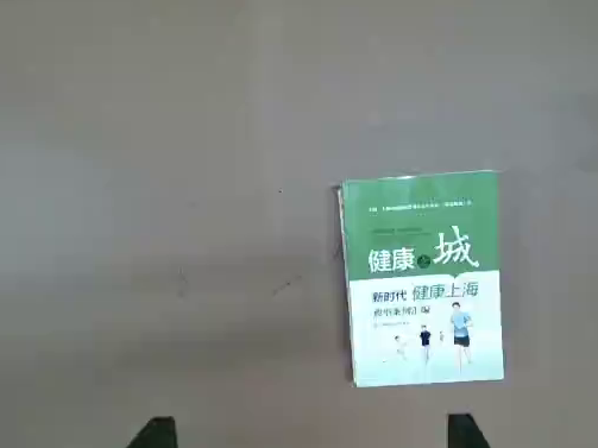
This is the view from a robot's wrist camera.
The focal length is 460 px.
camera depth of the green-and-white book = 52.4 cm
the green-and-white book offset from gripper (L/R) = 9.9 cm right
